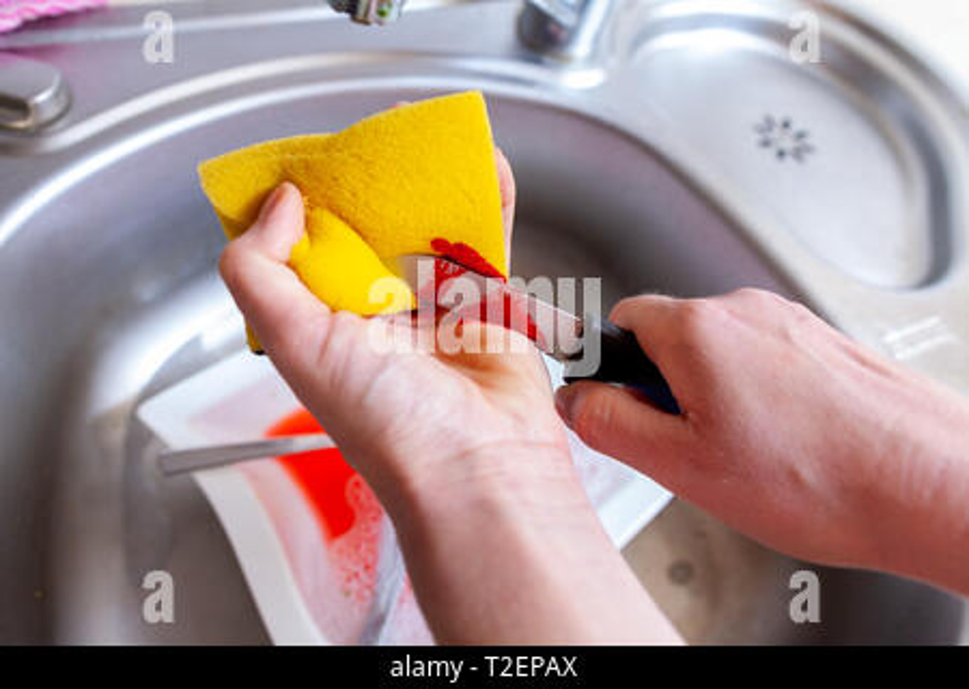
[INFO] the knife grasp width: 2.0 cm
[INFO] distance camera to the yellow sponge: 52.4 cm
